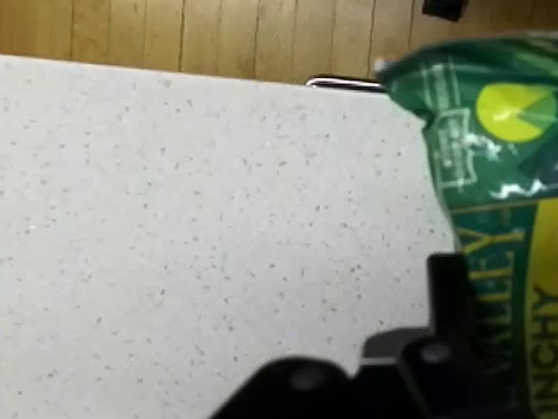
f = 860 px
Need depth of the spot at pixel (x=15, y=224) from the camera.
49.2 centimetres.
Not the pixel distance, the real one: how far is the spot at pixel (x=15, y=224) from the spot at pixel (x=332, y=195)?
17.5 centimetres.
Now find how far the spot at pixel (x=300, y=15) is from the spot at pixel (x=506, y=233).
119.3 centimetres.
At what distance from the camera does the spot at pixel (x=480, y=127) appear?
14.9 centimetres.
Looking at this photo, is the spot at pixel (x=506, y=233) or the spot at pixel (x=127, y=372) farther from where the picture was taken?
The spot at pixel (x=127, y=372).
